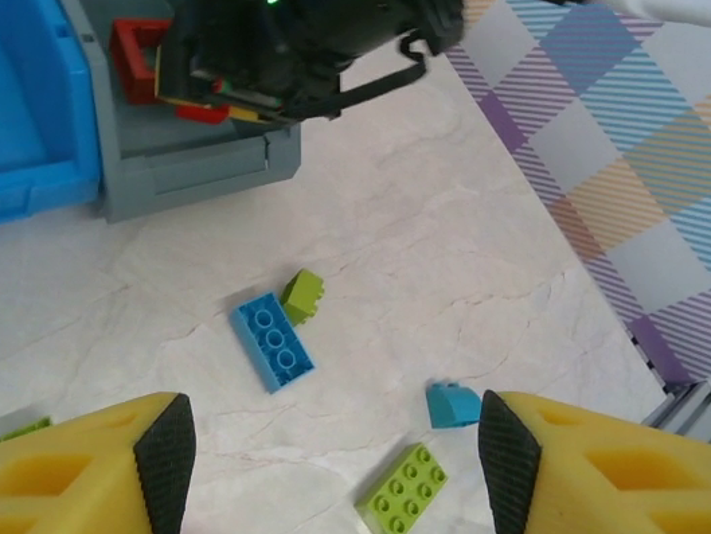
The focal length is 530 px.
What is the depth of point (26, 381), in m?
0.308
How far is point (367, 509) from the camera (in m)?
0.345
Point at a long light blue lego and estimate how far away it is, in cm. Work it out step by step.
Location: (261, 323)
Opposite edges: (249, 302), (292, 381)
Apparent size = √((292 - 249)² + (381 - 302)²) = 90 px
Physical size ≈ 6.3 cm
Distance from the camera = focal length × physical size / apparent size = 530 × 6.3 / 90 = 37.1 cm
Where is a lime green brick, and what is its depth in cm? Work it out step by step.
Location: (410, 484)
Opposite edges: (381, 475), (422, 512)
Apparent size = √((422 - 381)² + (512 - 475)²) = 55 px
Physical size ≈ 3.5 cm
Distance from the camera = focal length × physical size / apparent size = 530 × 3.5 / 55 = 33.7 cm
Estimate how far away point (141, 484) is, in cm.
7.0
